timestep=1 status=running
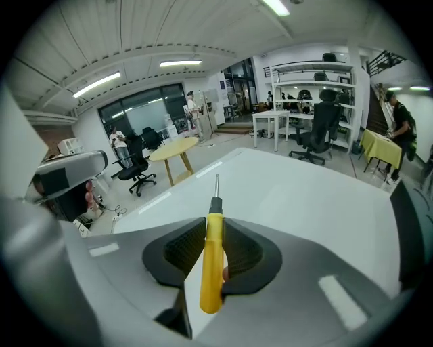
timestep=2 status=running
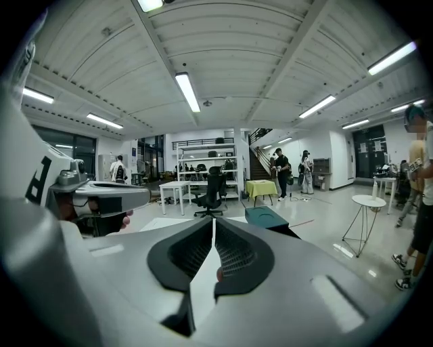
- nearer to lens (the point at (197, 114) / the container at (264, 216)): The container at (264, 216).
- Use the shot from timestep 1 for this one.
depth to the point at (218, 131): 4.37 m.
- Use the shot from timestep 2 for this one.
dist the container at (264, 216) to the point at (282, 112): 3.80 m.
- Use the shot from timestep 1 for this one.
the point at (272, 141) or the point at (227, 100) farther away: The point at (227, 100).
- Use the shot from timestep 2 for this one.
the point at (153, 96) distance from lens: 1.92 m.
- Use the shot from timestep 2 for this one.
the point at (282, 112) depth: 2.85 m.
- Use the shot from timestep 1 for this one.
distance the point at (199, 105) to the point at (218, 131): 1.34 m.
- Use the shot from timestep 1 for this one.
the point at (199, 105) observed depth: 3.78 m.
